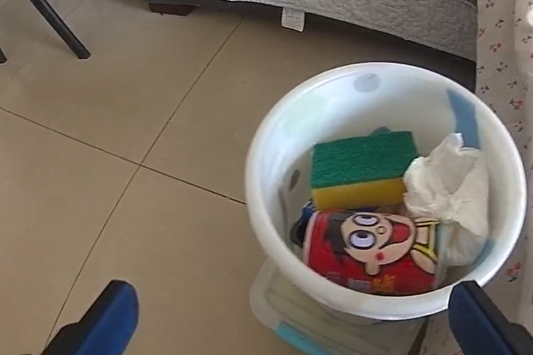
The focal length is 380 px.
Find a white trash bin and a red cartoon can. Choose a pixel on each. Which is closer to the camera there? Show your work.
White trash bin: pixel (380, 95), depth ~ 29.5 cm
Red cartoon can: pixel (363, 251), depth ~ 22.3 cm
Comparison: 22.3 < 29.5
Closer to the camera: red cartoon can
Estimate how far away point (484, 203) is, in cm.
23.8
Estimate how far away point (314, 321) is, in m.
0.357
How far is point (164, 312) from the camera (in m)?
0.494
